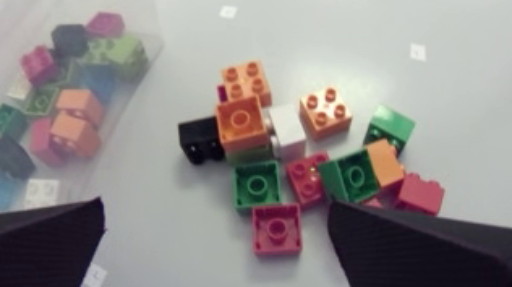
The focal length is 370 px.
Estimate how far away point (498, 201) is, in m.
0.221
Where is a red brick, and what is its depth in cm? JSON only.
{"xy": [277, 234], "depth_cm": 24.0}
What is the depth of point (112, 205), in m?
0.285
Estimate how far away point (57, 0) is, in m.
0.203
